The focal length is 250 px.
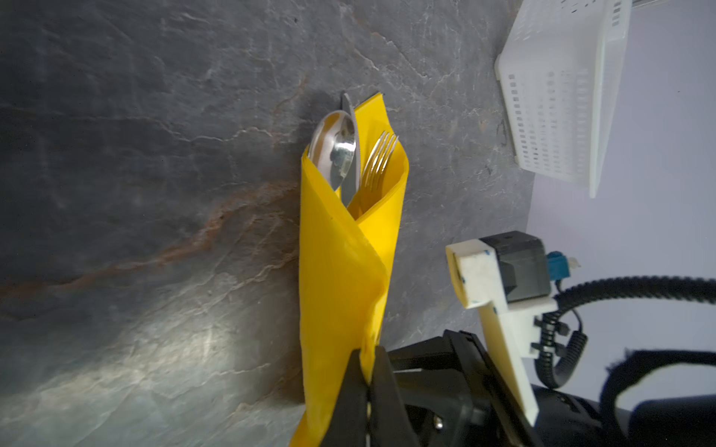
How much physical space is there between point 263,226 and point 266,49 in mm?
84

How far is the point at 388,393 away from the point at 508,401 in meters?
0.111

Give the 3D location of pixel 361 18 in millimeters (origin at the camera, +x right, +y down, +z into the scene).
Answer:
(-1, -123, 163)

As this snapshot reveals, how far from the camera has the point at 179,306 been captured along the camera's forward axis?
0.368ft

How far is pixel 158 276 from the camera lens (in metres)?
0.106

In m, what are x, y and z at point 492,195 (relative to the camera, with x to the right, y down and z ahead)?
(0.189, -0.033, 0.367)

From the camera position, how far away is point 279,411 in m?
0.155

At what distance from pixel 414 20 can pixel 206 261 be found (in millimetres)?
219

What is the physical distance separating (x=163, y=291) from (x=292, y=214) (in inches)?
2.63

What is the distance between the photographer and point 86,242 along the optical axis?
0.090 metres

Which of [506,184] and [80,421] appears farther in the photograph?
[506,184]

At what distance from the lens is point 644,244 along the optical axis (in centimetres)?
48.0

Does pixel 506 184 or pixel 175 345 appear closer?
pixel 175 345

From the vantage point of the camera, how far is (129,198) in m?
0.097

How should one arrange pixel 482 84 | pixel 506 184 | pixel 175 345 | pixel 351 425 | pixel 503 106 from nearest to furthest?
pixel 351 425 < pixel 175 345 < pixel 482 84 < pixel 503 106 < pixel 506 184

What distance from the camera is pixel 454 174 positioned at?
279mm

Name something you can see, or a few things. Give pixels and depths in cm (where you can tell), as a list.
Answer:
- knife [354,168]: 15.6 cm
- yellow napkin [340,278]
- fork [379,158]: 18.3 cm
- spoon [335,147]: 14.5 cm

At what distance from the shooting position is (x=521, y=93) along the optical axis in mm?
316
